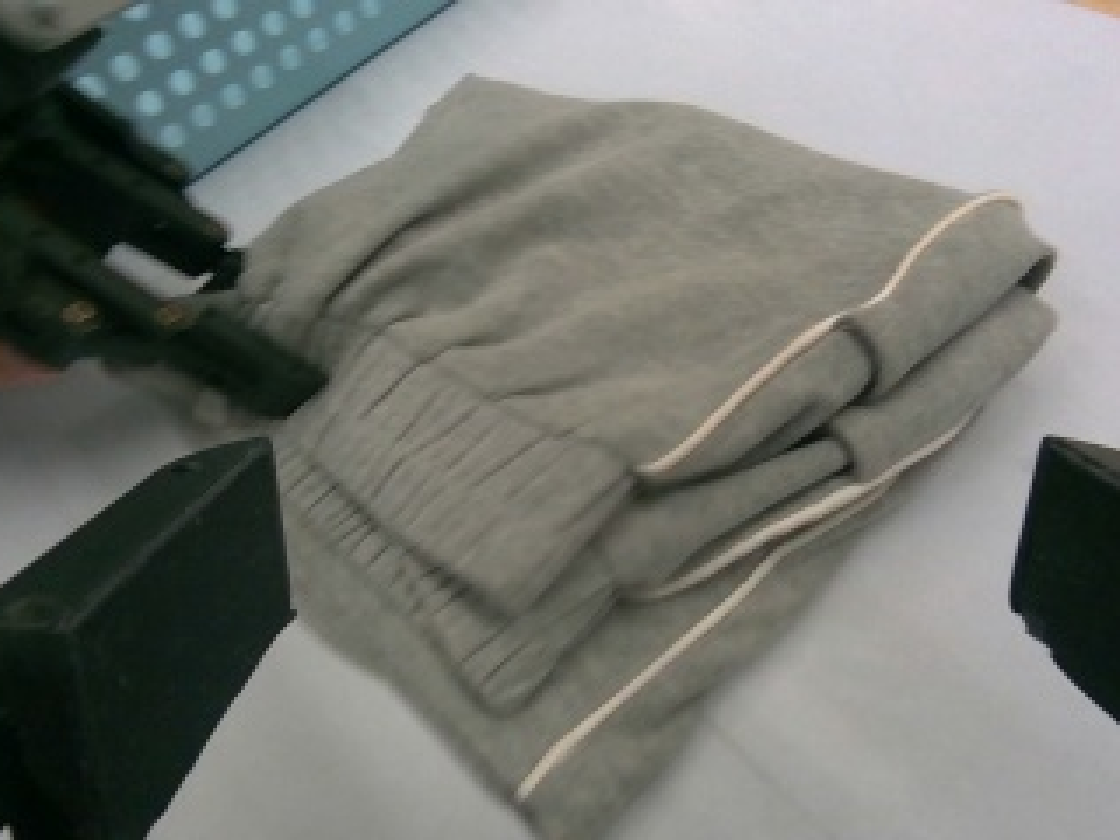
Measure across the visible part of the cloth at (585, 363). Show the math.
Physical size ≈ 20.5 cm
Opposite edges: (335, 642), (787, 140)
Size in the image = √((787 − 335)² + (642 − 140)²) = 676 px
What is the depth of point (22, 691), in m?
0.058
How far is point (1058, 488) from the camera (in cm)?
8.7
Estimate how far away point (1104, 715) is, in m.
0.169
